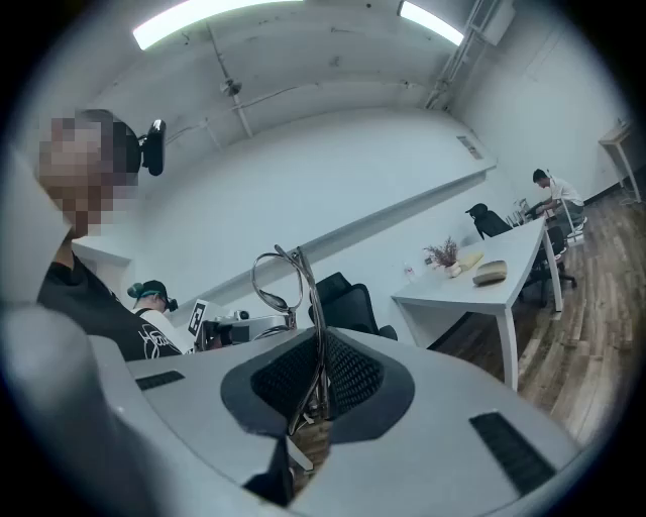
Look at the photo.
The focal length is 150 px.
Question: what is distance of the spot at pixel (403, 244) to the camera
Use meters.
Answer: 1.414 meters

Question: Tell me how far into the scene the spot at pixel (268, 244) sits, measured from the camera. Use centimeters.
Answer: 122.2 centimeters

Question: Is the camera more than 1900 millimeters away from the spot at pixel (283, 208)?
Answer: no

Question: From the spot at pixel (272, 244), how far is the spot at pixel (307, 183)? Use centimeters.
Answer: 66.8 centimeters

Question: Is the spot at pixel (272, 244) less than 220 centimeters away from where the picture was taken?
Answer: yes

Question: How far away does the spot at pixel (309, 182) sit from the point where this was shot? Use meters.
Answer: 1.359 meters

